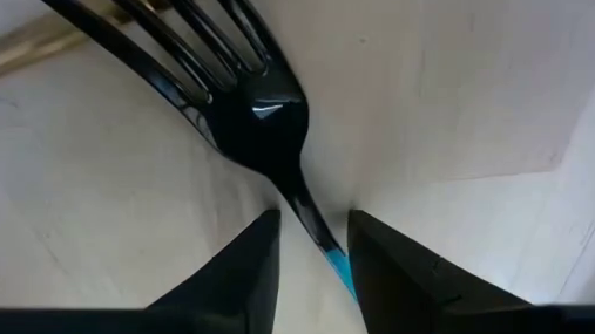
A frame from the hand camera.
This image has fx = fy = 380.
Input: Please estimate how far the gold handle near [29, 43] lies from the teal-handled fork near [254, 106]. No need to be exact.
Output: 0.04 m
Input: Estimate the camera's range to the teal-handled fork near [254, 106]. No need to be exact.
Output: 0.08 m
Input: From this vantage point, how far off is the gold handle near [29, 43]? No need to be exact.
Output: 0.07 m
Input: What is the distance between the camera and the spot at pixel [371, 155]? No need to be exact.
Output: 0.10 m
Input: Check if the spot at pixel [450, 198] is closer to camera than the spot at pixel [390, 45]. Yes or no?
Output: no
